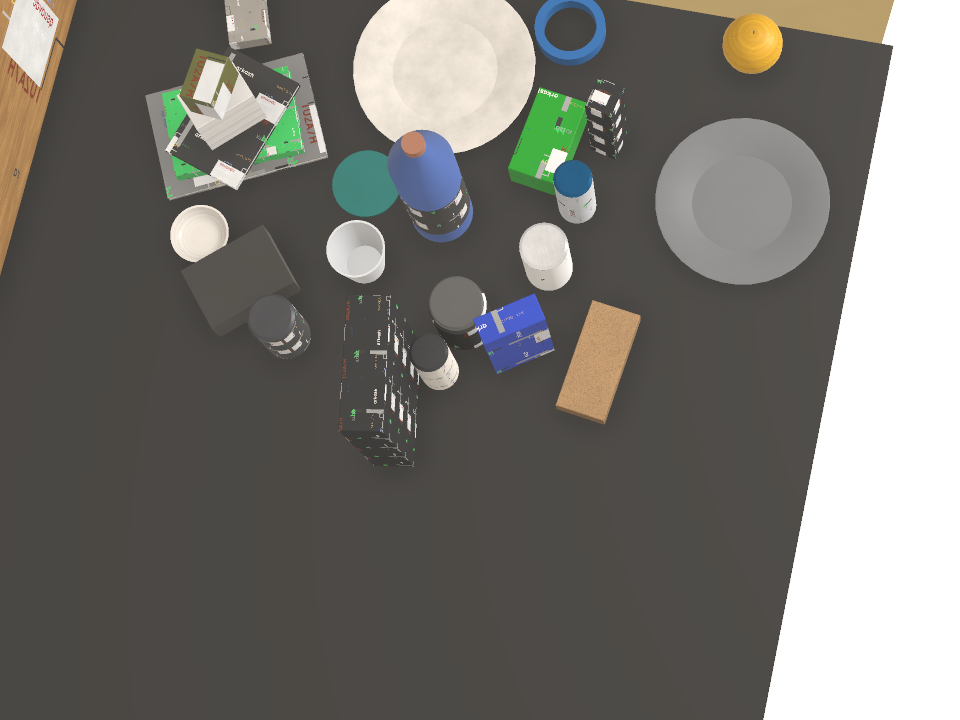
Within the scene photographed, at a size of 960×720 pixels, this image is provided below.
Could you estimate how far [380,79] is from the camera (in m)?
2.721

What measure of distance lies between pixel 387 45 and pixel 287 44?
150 millimetres

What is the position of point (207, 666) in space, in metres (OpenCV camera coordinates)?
(-0.372, 0.419, 2.579)

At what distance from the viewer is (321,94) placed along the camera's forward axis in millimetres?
2735

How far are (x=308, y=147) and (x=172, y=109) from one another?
20.5cm

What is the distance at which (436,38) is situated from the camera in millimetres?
2731

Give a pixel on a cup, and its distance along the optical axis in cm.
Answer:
(357, 251), 267.6 cm

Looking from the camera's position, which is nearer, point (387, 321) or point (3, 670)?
point (387, 321)

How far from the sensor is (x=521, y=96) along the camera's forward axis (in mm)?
2687

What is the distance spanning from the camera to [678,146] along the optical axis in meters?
2.647

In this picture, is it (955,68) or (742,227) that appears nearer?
(742,227)

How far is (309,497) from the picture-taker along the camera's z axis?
2614 mm

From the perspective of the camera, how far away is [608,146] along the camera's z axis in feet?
8.609

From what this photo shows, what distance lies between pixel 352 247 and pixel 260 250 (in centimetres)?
13.0

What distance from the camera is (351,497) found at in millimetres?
2608

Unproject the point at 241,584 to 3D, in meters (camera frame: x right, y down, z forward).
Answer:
(-0.328, 0.309, 2.598)

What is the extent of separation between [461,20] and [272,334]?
0.556m

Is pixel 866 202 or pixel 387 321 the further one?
pixel 866 202
